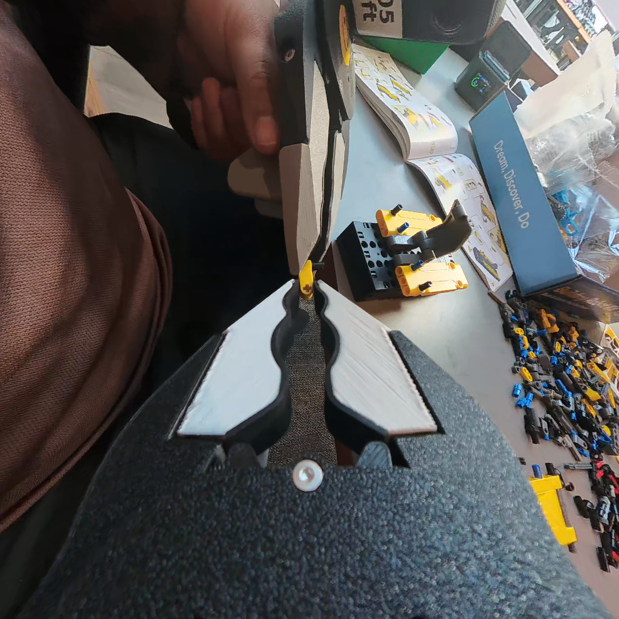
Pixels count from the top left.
* **the spot at column 269, row 462 to the open instruction booklet at column 418, row 117 straight line:** 72.2 cm.
* **the spot at column 494, row 507 to the spot at column 436, row 97 straight line:** 55.5 cm.
* **the spot at column 68, row 492 to the spot at column 215, row 357 straight line:** 16.3 cm.
* **the spot at column 225, row 75 to the spot at column 382, row 223 straight line:** 13.7 cm.
* **the spot at column 494, row 507 or the open instruction booklet at column 418, row 117 in front:** The spot at column 494, row 507.
